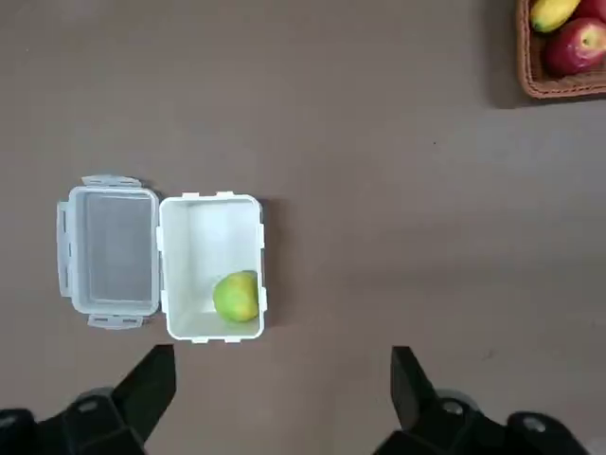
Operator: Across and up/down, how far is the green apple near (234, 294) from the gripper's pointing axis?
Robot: 112 mm left, 103 mm down
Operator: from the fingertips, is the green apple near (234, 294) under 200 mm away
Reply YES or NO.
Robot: NO
